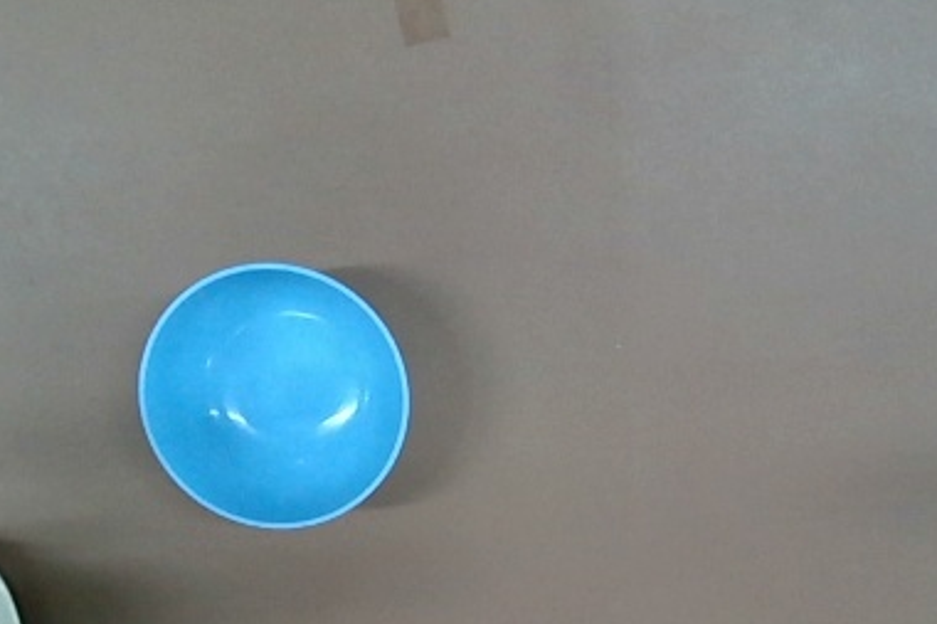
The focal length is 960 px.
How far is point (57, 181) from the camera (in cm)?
50.3
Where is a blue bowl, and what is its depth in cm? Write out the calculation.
Pixel: (272, 383)
Edge pixels: (139, 395), (408, 395)
Size in the image = 408 - 139 = 269 px
True size ≈ 13.4 cm
Distance from the camera = focal length × true size / size in the image = 960 × 13.4 / 269 = 47.8 cm
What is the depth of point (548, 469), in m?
0.54
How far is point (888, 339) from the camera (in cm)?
52.6
